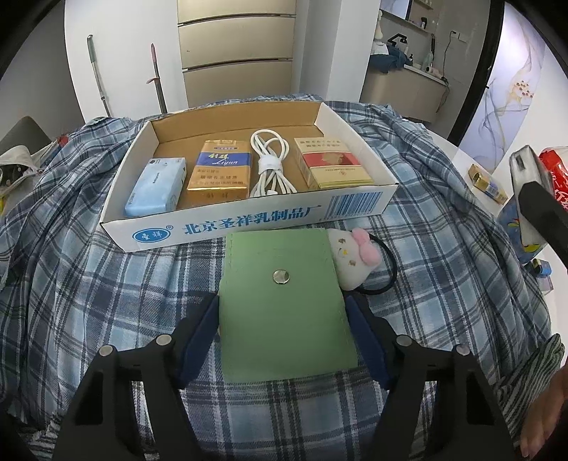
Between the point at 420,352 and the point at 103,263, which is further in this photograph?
the point at 103,263

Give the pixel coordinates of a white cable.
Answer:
(269, 166)

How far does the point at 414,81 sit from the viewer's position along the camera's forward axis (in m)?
0.978

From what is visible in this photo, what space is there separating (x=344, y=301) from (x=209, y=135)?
0.847 ft

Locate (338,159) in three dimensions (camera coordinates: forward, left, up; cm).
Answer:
(20.3, -5.4, 8.0)

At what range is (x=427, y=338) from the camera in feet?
0.423

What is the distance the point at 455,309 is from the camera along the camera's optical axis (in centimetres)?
14.1

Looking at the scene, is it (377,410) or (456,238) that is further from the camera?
(456,238)

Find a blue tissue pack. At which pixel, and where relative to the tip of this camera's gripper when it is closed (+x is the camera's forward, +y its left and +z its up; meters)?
(156,191), offset (0.026, 0.106, 0.075)

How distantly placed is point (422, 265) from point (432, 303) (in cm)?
3.7

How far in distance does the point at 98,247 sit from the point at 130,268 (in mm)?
50

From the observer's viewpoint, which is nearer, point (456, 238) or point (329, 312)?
point (329, 312)

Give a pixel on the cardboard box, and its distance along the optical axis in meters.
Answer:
(248, 223), 0.158 meters

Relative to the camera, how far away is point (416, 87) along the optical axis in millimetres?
1021

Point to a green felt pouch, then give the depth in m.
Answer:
(284, 301), 0.117 m

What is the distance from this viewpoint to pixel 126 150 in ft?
0.754

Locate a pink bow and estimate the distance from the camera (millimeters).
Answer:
(370, 253), 140 millimeters

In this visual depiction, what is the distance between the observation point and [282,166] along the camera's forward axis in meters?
0.203

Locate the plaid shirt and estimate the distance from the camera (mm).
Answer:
[106,283], 135 mm

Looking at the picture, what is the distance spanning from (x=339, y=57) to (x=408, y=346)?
4.410ft

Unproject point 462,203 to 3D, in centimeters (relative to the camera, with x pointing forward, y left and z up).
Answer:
(18.9, -20.8, 4.2)

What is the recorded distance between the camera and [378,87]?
105.7cm

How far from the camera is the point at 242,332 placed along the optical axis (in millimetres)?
104
